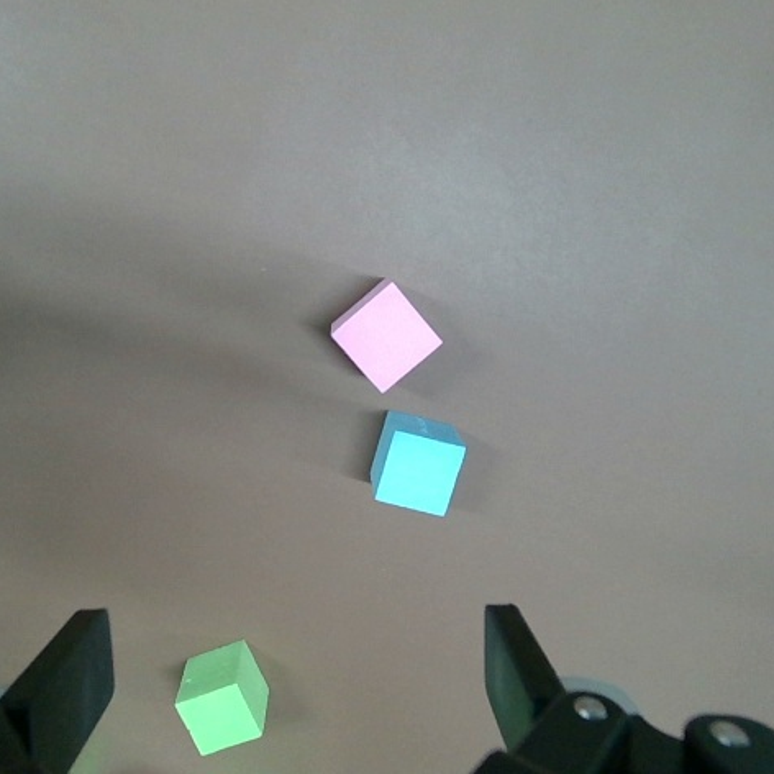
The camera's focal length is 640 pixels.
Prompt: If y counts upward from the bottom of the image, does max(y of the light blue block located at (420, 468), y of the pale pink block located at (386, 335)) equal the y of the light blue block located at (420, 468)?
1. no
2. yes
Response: 1. no

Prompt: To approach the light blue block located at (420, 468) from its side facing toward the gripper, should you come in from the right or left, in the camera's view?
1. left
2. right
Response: 1. left

